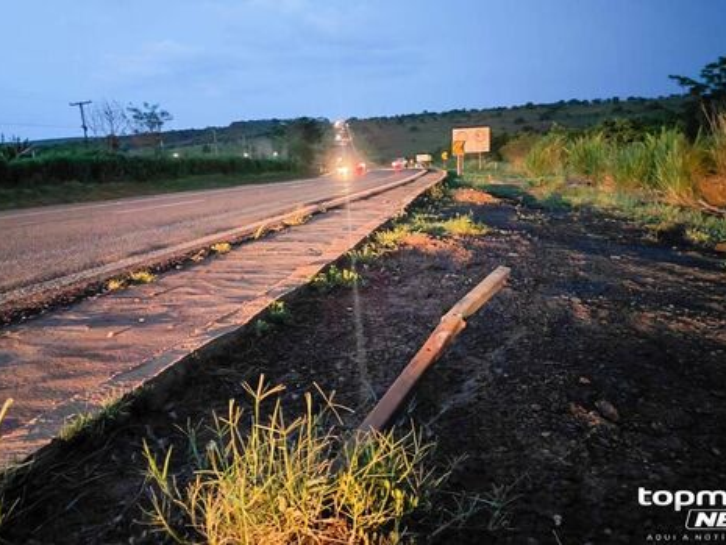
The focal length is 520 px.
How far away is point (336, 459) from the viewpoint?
4.84ft

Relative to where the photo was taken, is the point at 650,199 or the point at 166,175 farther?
the point at 166,175

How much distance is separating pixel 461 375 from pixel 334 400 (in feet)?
1.94

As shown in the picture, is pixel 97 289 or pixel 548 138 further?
pixel 548 138

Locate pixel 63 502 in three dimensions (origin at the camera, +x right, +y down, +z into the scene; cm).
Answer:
(-88, 68, 149)

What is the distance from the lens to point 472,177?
897 inches

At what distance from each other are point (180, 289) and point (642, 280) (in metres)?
3.54

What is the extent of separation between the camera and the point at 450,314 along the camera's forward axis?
2340mm

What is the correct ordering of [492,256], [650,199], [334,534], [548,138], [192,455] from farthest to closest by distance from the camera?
[548,138], [650,199], [492,256], [192,455], [334,534]

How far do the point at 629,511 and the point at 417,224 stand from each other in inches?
227

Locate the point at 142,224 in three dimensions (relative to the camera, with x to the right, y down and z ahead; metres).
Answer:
(-3.57, -0.78, 8.27)

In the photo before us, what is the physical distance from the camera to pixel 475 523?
4.79 feet

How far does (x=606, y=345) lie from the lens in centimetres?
269

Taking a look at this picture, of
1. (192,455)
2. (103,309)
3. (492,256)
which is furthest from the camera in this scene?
(492,256)

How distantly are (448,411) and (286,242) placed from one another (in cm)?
419

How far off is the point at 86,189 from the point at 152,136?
36.0 metres

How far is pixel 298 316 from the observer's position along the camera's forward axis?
3.26 m

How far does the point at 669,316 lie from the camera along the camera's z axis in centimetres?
320

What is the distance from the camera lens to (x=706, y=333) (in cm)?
291

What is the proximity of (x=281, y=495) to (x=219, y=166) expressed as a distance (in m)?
32.3

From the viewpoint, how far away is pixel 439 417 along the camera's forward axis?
2008mm

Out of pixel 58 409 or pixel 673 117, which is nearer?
pixel 58 409

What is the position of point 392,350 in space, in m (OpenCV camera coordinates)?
(0.15, 0.40, 2.70)
